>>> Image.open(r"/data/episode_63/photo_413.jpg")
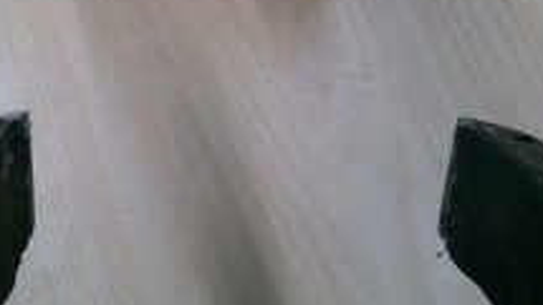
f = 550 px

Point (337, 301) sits 178 mm from the camera.
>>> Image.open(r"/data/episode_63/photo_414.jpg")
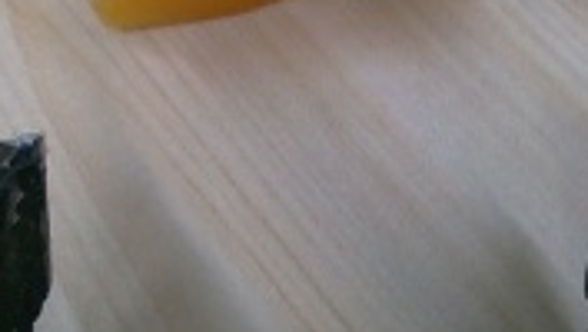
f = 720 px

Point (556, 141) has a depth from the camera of 131 mm.
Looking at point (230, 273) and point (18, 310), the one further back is point (230, 273).
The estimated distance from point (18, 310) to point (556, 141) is 95 mm.
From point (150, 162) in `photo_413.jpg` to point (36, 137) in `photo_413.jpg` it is 39 mm.
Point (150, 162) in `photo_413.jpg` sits 176 mm from the camera.
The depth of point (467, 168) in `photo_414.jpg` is 129 mm.
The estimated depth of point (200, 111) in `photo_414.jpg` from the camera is 130 mm.
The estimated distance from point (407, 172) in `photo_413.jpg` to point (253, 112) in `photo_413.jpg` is 53 mm.
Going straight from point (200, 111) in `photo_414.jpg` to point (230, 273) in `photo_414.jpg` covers 30 mm.
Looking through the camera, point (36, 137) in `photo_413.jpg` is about 172 mm away.
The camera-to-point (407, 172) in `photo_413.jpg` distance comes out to 187 mm.
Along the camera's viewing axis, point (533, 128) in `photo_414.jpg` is 131 mm out.
